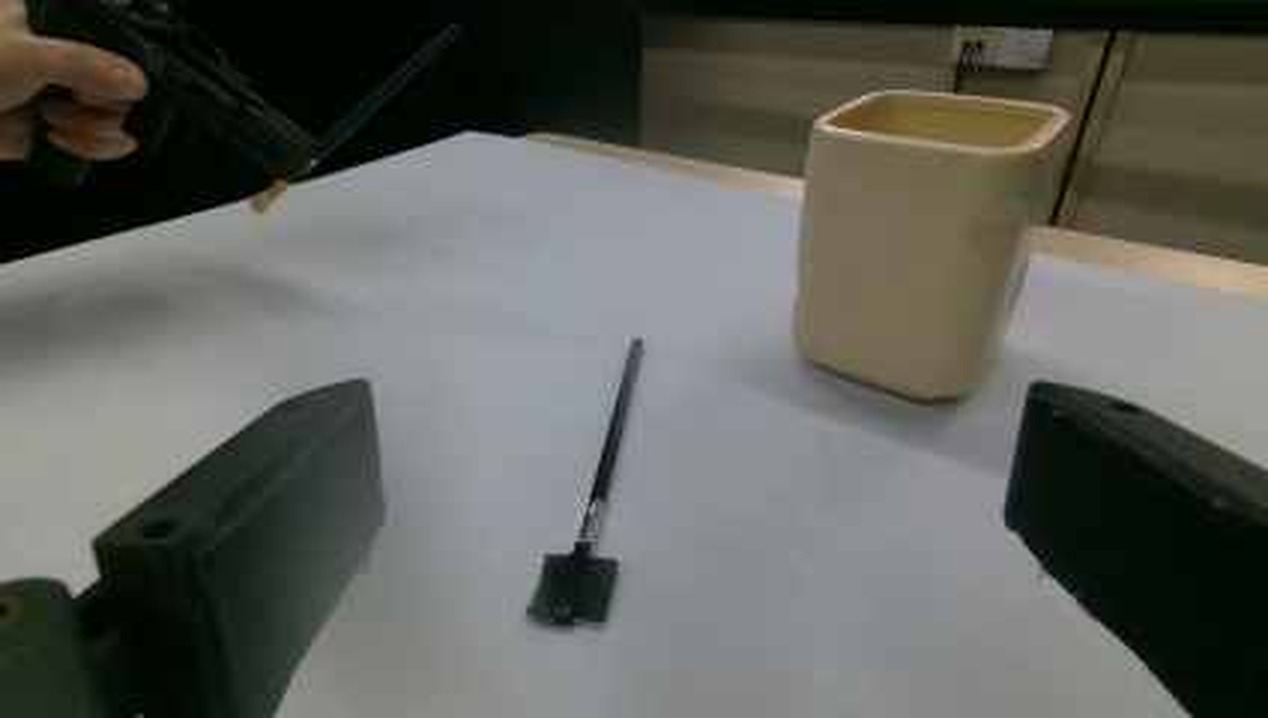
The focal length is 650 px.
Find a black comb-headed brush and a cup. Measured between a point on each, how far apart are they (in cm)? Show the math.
Black comb-headed brush: pixel (578, 575), depth ~ 21.0 cm
Cup: pixel (931, 163), depth ~ 22.5 cm
Gap in the image plane ~ 18.4 cm
Depth gap = 22.5 - 21.0 = 1.5 cm
Total distance = sqrt(gap in the image plane**2 + depth gap**2) = sqrt(18.4**2 + 1.5**2) = 18.5 cm
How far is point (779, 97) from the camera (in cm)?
156.9
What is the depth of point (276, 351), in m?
0.343
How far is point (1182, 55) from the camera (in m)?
1.099
